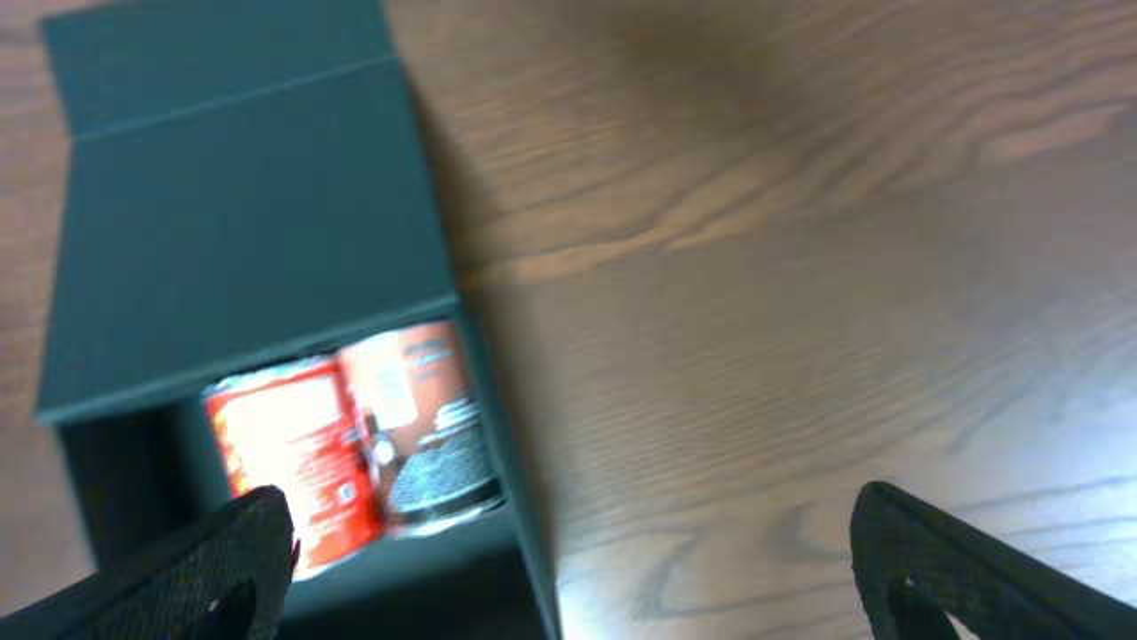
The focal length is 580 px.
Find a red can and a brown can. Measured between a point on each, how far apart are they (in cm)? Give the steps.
Red can: pixel (281, 408), depth ≈ 28.1 cm
Brown can: pixel (409, 383), depth ≈ 28.4 cm
Offset across the image ≈ 6.3 cm
Depth offset = 28.4 - 28.1 = 0.3 cm
Total distance = sqrt(offset across the image^2 + depth offset^2) = sqrt(6.3^2 + 0.3^2) = 6.3 cm
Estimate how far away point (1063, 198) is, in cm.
38.9
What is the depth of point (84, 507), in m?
0.264
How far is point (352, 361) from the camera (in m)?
0.292
